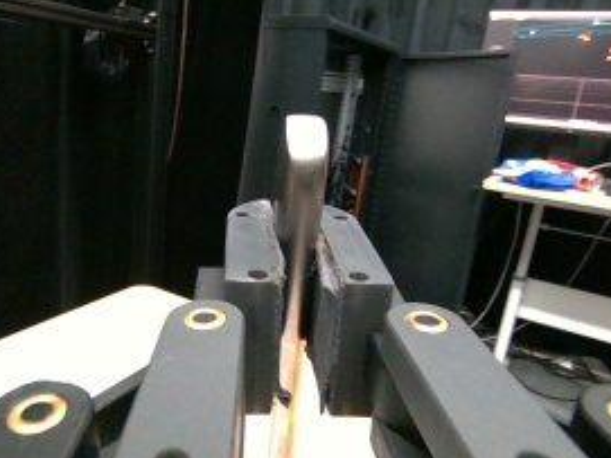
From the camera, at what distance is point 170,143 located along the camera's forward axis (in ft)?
4.954

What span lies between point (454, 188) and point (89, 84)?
3.882 feet

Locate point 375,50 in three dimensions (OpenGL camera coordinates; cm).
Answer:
(25.1, 65.6, -184.2)

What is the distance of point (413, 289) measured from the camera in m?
1.866

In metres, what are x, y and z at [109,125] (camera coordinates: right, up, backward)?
(-0.589, 0.311, -1.406)

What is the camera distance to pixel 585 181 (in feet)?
4.511

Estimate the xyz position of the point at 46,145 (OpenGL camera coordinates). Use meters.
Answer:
(-0.695, 0.224, -1.235)

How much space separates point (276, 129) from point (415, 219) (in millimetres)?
628

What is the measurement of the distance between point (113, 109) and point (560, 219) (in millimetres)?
1526

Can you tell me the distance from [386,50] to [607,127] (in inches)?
29.60

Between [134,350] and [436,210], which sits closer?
[134,350]

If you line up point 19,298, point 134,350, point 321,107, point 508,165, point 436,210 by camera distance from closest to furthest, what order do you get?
1. point 134,350
2. point 19,298
3. point 508,165
4. point 436,210
5. point 321,107

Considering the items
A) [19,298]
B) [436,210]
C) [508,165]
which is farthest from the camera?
[436,210]

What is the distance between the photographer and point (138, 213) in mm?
1529

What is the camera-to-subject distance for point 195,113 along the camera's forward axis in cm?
147.5

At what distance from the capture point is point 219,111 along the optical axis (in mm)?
1443

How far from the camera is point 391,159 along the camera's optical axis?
6.576 ft

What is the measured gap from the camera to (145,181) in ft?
4.898

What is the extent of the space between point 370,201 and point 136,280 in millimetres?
1009

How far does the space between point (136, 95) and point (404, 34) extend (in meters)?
1.152

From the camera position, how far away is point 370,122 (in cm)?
202.3

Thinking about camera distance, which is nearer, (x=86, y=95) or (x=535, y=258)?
(x=86, y=95)
